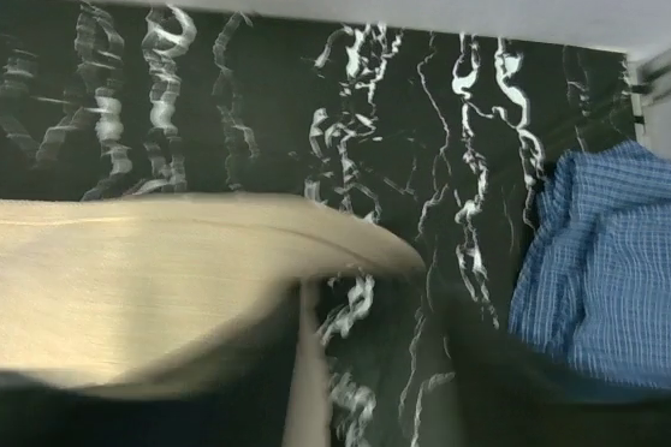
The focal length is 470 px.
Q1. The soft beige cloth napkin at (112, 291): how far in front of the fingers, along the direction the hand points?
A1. 7.1 cm ahead.

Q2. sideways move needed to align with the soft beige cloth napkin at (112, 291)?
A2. It comes to 15.5 cm left.

